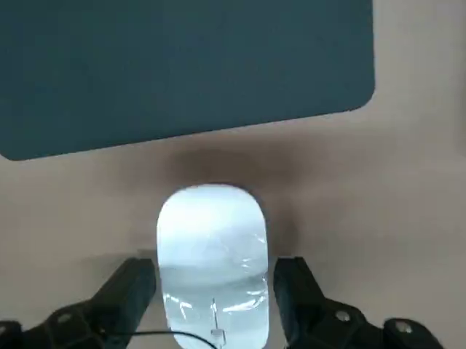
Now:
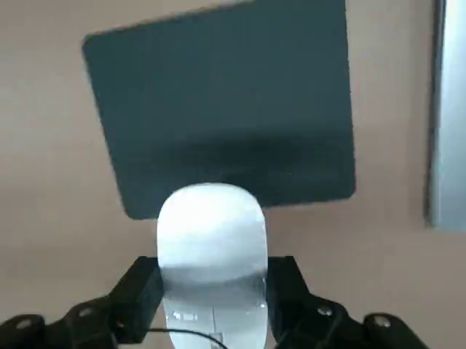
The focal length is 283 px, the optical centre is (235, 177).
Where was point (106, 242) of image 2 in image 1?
out of view
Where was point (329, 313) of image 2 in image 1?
on the gripper
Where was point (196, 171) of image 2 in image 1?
[107, 68]
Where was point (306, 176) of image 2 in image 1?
[292, 70]
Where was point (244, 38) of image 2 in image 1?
out of view
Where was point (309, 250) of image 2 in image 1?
[299, 202]
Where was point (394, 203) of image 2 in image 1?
[437, 115]
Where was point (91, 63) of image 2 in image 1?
out of view
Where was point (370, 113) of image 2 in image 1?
out of view
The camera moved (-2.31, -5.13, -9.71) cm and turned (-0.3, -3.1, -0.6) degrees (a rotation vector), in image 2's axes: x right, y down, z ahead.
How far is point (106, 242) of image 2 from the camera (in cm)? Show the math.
In image 1: out of view, so can't triangulate
Depth: about 27.2 cm
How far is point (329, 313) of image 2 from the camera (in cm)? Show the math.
In image 1: it moves with the camera, so can't triangulate
Depth: about 9.5 cm
